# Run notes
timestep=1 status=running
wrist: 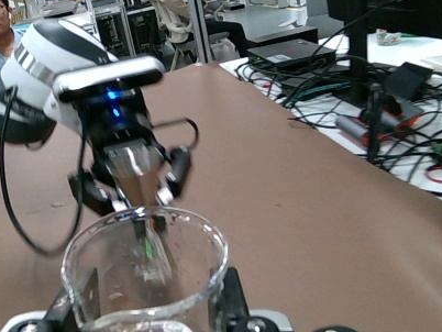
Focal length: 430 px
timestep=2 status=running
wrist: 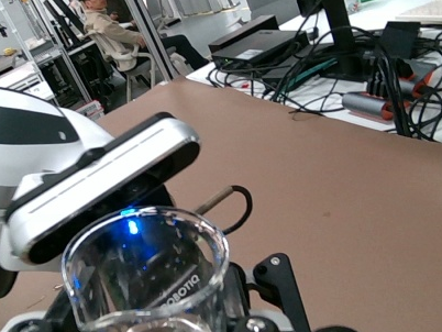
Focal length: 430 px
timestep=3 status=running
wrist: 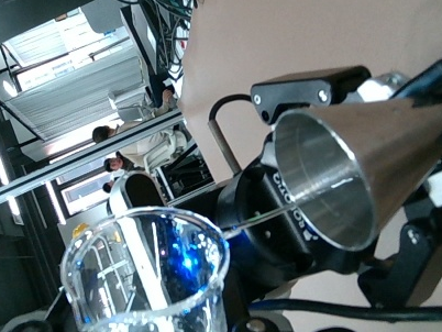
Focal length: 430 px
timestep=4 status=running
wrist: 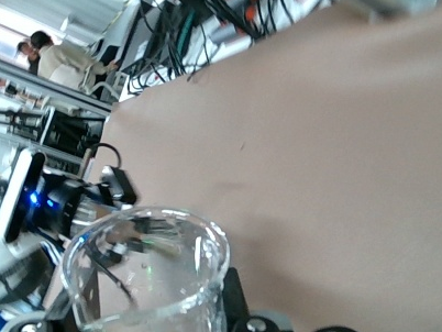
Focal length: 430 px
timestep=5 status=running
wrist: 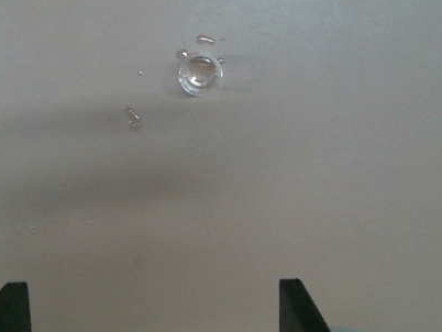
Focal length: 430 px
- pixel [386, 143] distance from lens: 0.580m
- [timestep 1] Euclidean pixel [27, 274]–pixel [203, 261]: 0.502m
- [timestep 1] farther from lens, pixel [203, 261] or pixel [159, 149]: pixel [159, 149]
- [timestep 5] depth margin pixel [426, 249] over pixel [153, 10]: 0.100m
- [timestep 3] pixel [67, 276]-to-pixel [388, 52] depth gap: 0.219m
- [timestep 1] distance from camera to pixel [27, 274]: 0.581m
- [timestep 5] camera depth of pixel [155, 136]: 0.569m
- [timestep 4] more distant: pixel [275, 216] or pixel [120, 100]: pixel [120, 100]
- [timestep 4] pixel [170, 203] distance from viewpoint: 0.760m
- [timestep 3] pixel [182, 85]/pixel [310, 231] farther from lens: pixel [182, 85]
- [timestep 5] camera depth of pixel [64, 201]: 0.591m
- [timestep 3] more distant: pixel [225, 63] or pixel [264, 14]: pixel [225, 63]
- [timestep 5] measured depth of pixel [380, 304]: 0.647m
